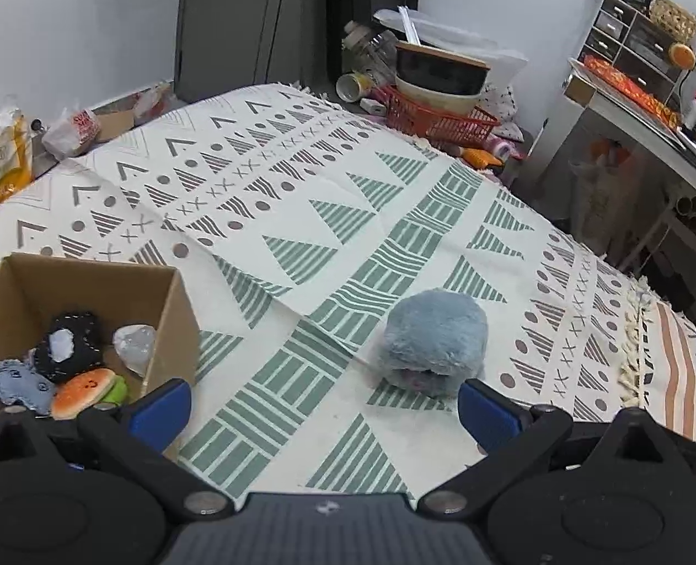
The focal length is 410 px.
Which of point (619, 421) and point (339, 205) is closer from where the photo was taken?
point (619, 421)

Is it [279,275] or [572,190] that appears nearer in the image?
[279,275]

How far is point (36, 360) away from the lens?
24.6 centimetres

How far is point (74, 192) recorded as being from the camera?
1.295 feet

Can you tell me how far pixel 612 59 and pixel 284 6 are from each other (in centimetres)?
96.6

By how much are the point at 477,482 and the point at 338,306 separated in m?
0.31

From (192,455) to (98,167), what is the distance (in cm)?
38.1

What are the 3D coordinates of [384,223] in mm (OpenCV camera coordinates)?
(42, -69, 476)

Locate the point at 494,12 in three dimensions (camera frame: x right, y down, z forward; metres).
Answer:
(0.367, -0.657, 0.798)

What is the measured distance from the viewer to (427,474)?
0.28m

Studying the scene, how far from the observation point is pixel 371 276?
415mm

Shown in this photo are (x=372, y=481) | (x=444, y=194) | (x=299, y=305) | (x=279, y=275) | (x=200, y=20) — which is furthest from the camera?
(x=200, y=20)

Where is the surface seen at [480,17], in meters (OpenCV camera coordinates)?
(0.337, -0.653, 0.825)

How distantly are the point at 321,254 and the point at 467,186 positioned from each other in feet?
0.92

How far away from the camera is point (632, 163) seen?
27.57 inches

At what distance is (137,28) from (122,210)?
1.26 m

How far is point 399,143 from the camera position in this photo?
609 millimetres

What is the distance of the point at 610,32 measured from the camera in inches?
22.99

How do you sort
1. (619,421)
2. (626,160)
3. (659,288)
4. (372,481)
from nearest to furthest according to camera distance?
(619,421)
(372,481)
(626,160)
(659,288)

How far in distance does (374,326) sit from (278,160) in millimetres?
273

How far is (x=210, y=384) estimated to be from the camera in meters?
0.30

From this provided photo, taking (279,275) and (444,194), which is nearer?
(279,275)

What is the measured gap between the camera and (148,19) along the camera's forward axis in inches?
45.77
